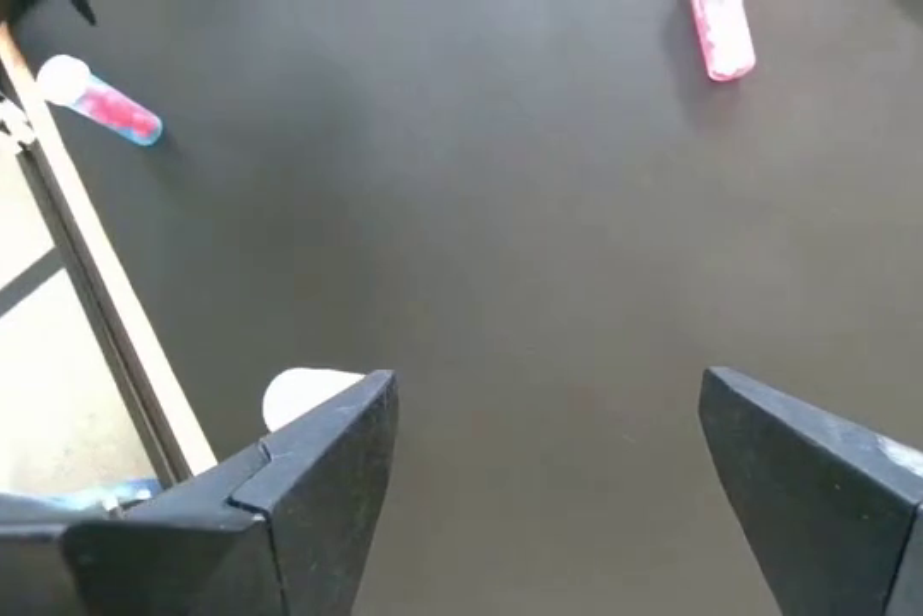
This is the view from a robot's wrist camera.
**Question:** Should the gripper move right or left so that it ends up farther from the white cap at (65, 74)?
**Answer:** Right.

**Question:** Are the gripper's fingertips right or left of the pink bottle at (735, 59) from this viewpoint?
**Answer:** Left.

